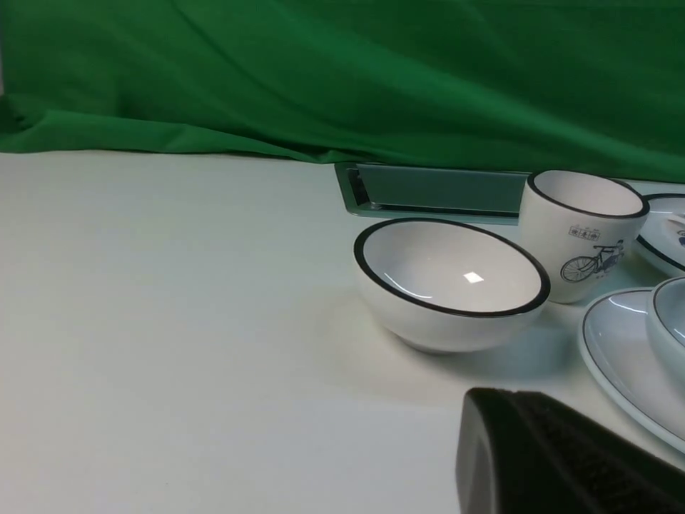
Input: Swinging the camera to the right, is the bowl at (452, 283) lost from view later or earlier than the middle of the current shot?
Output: later
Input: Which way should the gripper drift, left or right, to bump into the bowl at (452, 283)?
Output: right
